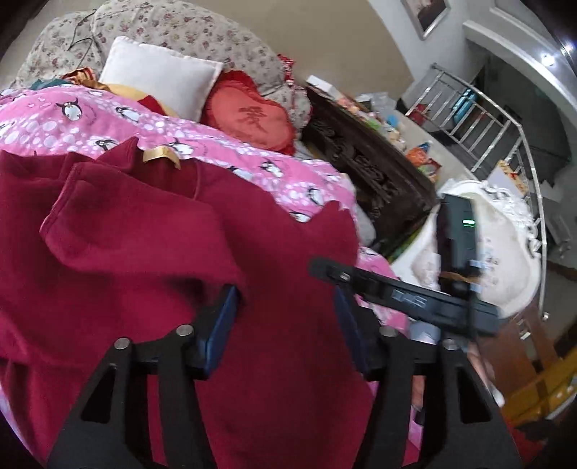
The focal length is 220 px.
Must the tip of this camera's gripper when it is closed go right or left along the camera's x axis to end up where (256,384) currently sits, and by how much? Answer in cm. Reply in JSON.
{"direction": "left", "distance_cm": 2.3}

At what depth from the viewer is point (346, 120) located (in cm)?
107.0

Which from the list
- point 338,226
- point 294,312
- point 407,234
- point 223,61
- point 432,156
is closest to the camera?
point 294,312

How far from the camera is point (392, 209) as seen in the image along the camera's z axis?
37.59 inches

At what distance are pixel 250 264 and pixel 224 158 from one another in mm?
206

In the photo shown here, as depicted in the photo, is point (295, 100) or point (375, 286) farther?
point (295, 100)

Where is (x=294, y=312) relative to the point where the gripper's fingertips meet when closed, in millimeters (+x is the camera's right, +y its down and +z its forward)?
(10, 43, 89)

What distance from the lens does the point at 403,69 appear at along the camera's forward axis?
1402mm

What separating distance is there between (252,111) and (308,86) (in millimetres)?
743

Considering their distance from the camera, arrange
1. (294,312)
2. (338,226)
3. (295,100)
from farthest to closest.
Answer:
(295,100) → (338,226) → (294,312)

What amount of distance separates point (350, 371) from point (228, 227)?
212 millimetres

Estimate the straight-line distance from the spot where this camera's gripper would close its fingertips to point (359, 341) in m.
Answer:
0.062

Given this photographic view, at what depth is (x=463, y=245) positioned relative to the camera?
0.433 ft

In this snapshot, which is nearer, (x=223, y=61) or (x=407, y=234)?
(x=223, y=61)

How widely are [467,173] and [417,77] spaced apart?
1140 mm

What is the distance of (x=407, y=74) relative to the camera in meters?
1.469

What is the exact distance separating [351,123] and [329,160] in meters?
0.243

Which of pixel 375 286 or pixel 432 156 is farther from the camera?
pixel 432 156

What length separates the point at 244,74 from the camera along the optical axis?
0.701 m

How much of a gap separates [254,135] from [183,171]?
571 millimetres

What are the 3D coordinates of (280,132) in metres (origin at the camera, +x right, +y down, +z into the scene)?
(-0.018, -0.401, 0.799)

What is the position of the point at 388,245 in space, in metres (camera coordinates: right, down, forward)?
(0.553, 0.050, 1.109)

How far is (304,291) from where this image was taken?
23.9 cm

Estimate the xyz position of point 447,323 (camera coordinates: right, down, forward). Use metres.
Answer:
(0.110, 0.059, 0.113)

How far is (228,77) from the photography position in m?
0.666

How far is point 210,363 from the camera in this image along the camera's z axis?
6.5cm

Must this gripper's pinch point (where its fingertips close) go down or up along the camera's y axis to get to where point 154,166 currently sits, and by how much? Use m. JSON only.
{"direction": "up", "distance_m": 0.108}
